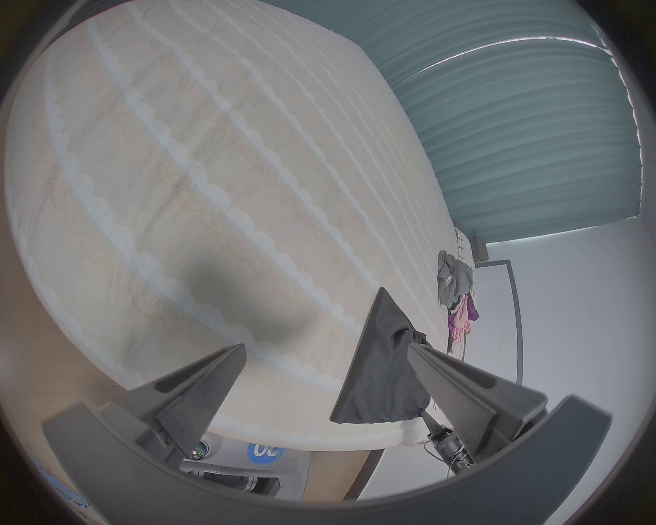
(1) In terms of depth, which comes first from the camera: the point at (322, 415) or the point at (431, 236)?
Solution: the point at (322, 415)
(2) Which is the more distant of the point at (320, 398) and the point at (182, 277)?
Solution: the point at (320, 398)
(3) Can you tell how far the point at (256, 137) is from the camera?
Solution: 15.6 cm
(4) Tell me if the point at (285, 263) is beyond 10 cm from the camera. True or false?
Solution: true
(5) Find the depth of the point at (487, 255).
Solution: 134.7 cm
(6) Give me the direct distance from the point at (431, 236) to the point at (256, 137).
Solution: 62.0 cm
